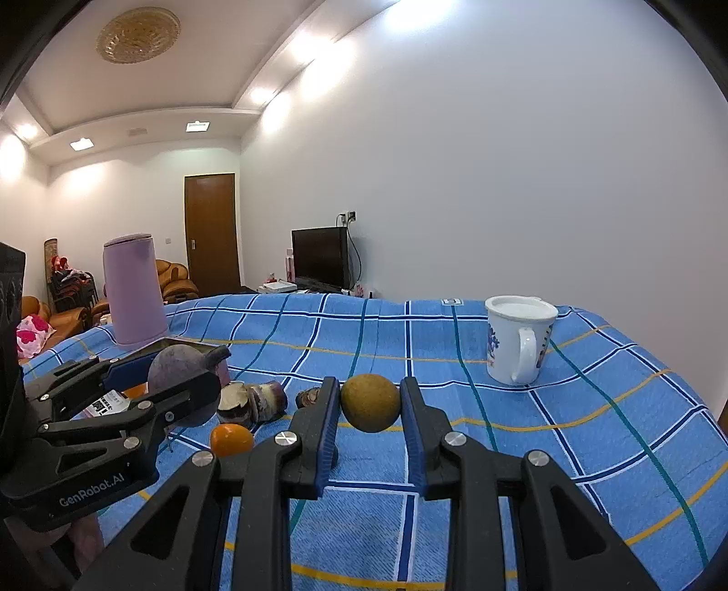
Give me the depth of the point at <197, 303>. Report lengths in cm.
roughly 55.1 cm

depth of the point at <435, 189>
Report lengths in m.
roughly 1.394 m

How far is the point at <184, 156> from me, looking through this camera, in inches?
roughly 126.7 in

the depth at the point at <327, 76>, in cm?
roughly 182.1 cm

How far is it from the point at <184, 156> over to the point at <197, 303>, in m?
roughly 4.439 m

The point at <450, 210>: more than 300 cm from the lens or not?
no

